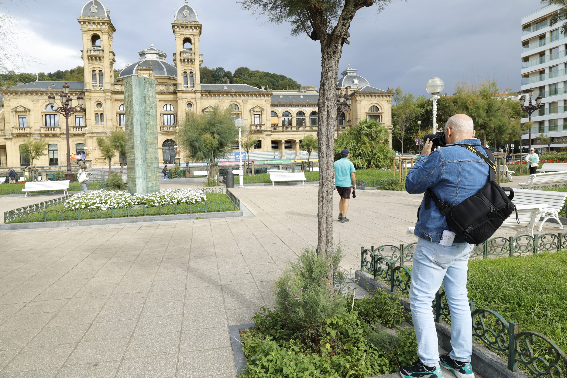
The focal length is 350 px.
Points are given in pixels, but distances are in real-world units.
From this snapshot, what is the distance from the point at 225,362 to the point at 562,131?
58.1m

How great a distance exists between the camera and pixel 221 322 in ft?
11.6

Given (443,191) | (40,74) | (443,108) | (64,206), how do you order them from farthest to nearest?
(40,74)
(443,108)
(64,206)
(443,191)

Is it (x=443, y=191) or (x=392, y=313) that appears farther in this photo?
(x=392, y=313)

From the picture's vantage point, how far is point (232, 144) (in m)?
30.5

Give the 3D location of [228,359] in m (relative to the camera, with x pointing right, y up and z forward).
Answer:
(-0.45, -1.40, 2.86)

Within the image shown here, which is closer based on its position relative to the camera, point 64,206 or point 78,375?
point 78,375

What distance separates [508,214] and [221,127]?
26.2 m

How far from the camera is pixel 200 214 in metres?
10.2

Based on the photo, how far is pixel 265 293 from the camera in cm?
425

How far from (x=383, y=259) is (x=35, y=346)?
3635 millimetres

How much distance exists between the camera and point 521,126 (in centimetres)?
4519

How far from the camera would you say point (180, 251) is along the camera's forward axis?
643 cm

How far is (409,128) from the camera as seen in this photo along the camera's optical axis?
6153cm

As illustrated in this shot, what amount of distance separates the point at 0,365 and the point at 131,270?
2541 mm

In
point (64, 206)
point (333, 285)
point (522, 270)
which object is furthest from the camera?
point (64, 206)

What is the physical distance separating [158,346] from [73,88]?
6081 cm

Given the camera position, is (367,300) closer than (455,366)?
No

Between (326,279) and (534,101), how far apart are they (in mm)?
59101

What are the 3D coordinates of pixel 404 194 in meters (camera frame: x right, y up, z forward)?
(5.33, -0.24, 15.31)

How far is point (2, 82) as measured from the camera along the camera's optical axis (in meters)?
6.36

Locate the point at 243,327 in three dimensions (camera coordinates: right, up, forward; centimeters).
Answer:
(-38, -133, 335)

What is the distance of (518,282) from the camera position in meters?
3.56
